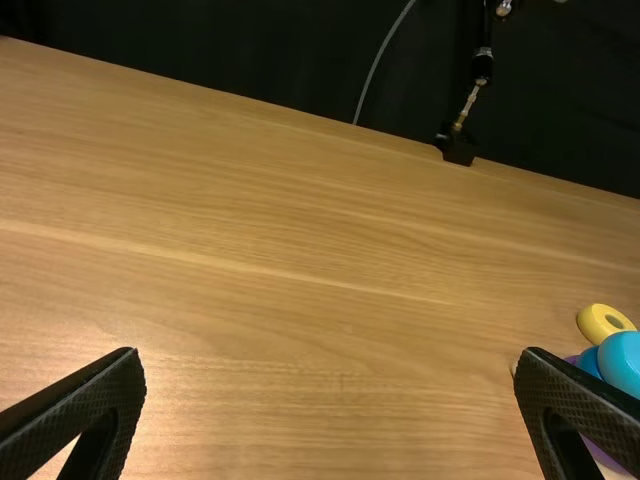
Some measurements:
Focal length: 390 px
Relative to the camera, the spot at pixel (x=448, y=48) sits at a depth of 0.605 m.
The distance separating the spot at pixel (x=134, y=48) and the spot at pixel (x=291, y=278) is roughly 0.510 m.
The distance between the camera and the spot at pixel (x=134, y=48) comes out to 0.600 m.
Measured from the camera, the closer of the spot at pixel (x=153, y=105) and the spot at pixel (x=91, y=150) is the spot at pixel (x=91, y=150).
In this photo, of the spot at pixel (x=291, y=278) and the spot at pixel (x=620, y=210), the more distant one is the spot at pixel (x=620, y=210).
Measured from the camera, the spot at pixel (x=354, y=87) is 0.636 m away.
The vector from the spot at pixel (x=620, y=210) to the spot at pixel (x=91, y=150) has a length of 0.757 m.
